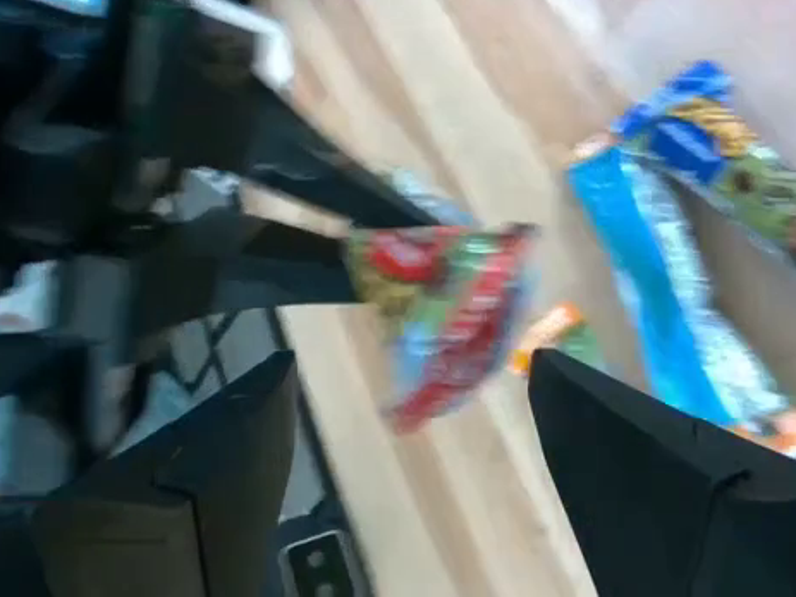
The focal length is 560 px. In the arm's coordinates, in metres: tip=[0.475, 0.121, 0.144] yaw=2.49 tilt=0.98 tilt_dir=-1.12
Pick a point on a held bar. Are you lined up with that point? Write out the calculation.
Held bar: at (446, 313)
Going straight down, the gripper lands at: (706, 347)
Gap right in the image ≈ -0.005 m
Gap up in the image ≈ 0.012 m
Image right, in the arm's axes = (cos(yaw), sin(yaw)) = (cos(2.49), sin(2.49)) = (-0.795, 0.606)
Image up, in the arm's axes = (-sin(yaw), cos(yaw)) = (-0.606, -0.795)
Move = gap right × image right + gap up × image up = -0.005 × (-0.795, 0.606) + 0.012 × (-0.606, -0.795) = (-0.003, -0.013) m
Target = tip + move = (0.475, 0.121) + (-0.003, -0.013) = (0.472, 0.108) m
Distance to move = √((-0.003)² + (-0.013)²) = 0.013 m
Lined up (within 0.02 m)? 0.013 < 0.02, so yes
